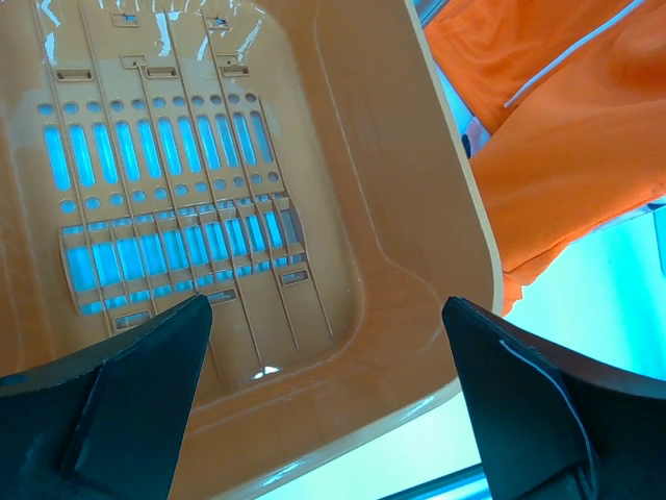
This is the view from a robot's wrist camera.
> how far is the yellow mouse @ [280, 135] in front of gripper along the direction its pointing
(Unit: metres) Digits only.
Not in view.
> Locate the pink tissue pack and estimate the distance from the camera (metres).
No pink tissue pack in view.
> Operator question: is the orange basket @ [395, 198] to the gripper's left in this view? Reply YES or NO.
NO.
